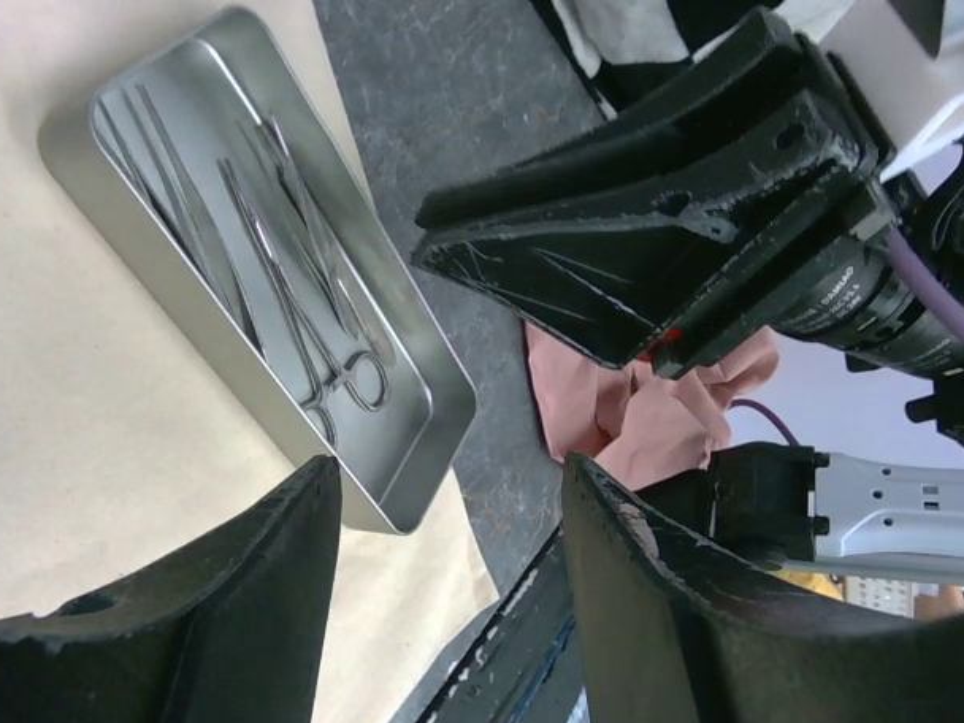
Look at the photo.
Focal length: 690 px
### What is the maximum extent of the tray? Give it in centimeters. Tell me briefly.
About 20.5 cm, I think.

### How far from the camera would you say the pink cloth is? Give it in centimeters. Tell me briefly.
49.9 cm.

